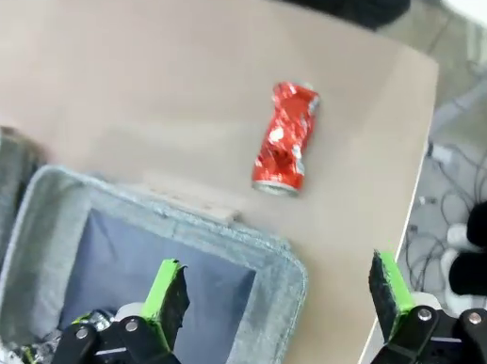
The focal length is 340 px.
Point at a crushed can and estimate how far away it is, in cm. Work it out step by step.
Position in the image: (287, 138)
Edges: (265, 133), (307, 143)
Apparent size = sqrt((307 - 265)^2 + (143 - 133)^2) = 43 px
True size ≈ 4.6 cm
Depth = focal length * true size / apparent size = 340 * 4.6 / 43 = 36.4 cm
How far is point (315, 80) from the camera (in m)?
0.411
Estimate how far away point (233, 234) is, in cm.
28.6
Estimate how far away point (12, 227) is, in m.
0.322
